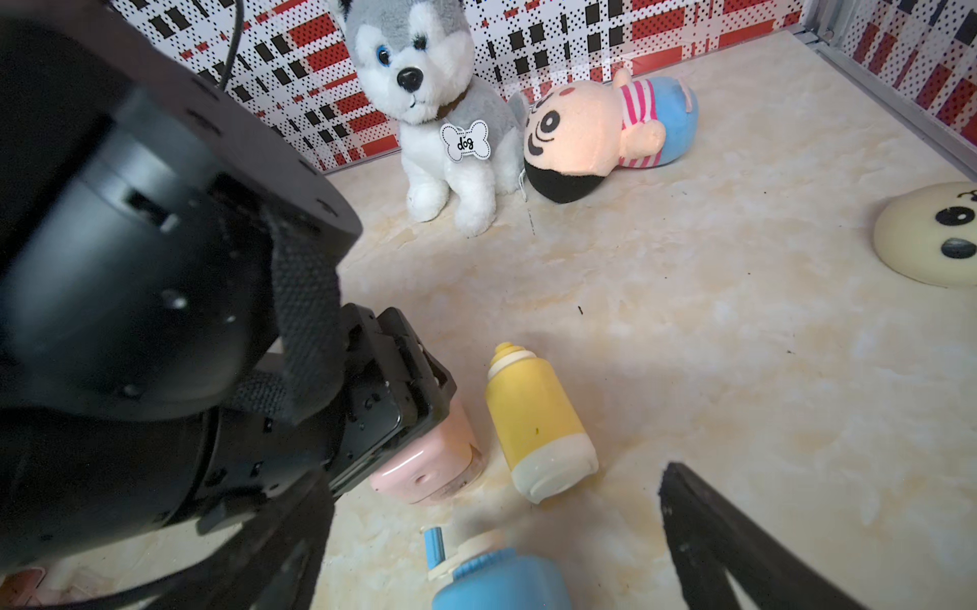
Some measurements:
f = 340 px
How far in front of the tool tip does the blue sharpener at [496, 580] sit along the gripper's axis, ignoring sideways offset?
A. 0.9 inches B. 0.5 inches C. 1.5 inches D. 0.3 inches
A
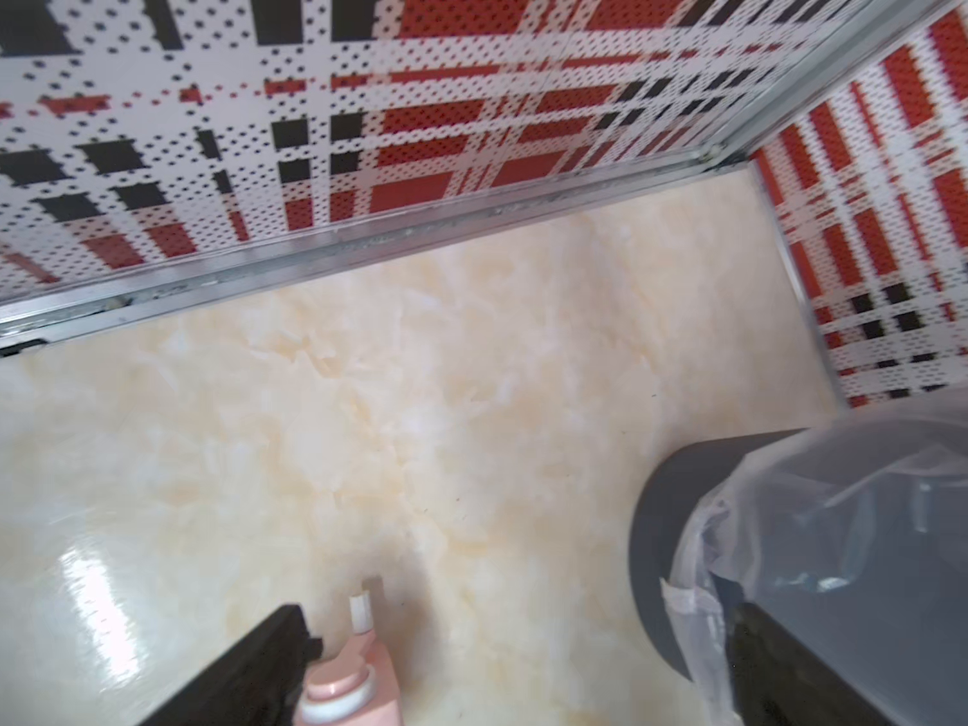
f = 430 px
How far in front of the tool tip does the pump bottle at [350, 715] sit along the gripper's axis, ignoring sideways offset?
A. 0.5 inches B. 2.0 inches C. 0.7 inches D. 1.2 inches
B
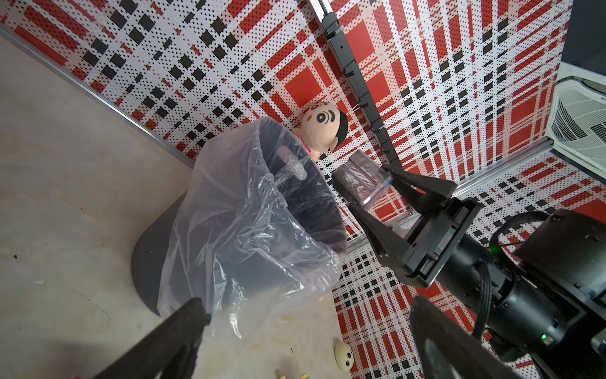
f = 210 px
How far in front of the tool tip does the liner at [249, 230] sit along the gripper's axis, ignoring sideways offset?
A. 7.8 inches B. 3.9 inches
B
